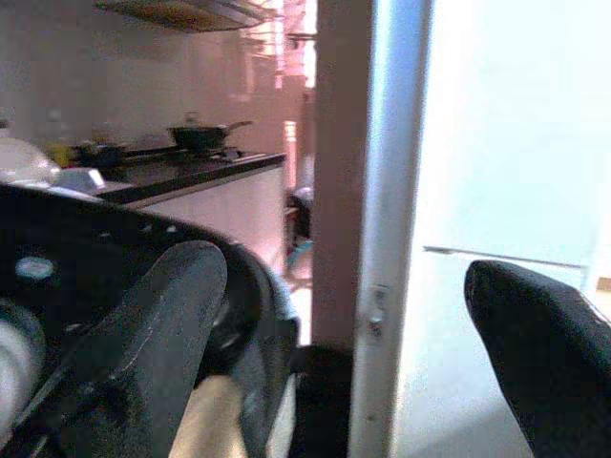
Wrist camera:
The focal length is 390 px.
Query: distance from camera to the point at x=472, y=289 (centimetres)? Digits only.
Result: 10.1
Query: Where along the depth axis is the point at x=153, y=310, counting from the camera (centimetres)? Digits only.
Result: 6.6
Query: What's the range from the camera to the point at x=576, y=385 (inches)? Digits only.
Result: 2.4
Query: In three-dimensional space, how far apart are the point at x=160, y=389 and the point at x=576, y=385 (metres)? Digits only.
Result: 0.069
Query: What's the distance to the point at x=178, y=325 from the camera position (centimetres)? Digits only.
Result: 7.3
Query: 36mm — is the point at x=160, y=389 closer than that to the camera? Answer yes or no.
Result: No.
